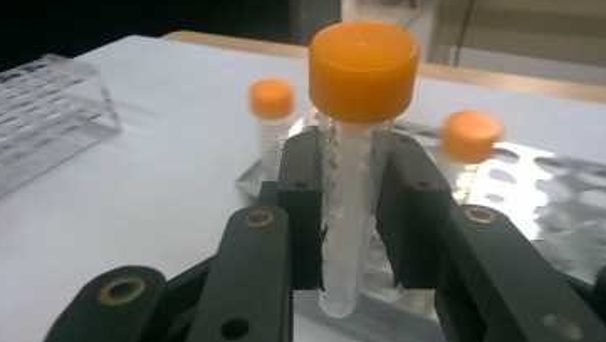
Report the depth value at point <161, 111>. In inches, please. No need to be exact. Point <161, 111> has a depth from the camera of 17 in.
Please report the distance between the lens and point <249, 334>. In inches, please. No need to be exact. The camera sees point <249, 334> at a depth of 2 in.
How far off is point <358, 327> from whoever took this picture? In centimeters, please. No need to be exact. From the viewpoint of this photo, point <358, 327> is 21 cm away.
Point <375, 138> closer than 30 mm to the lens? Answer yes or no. no
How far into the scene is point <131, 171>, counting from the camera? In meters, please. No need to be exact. Along the camera's viewing axis, point <131, 171> is 0.34 m out.
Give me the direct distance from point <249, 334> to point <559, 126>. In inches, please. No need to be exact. As the crow flies, point <249, 334> to point <559, 126> is 16 in.
